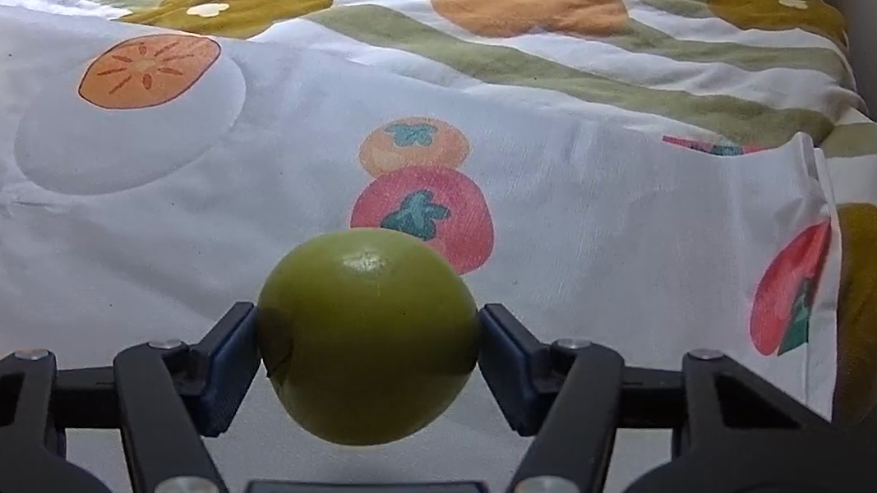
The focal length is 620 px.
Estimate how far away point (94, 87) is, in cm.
32.9
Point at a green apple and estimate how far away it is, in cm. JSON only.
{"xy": [367, 326], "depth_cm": 11.6}
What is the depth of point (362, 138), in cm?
28.6
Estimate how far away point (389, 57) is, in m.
0.65
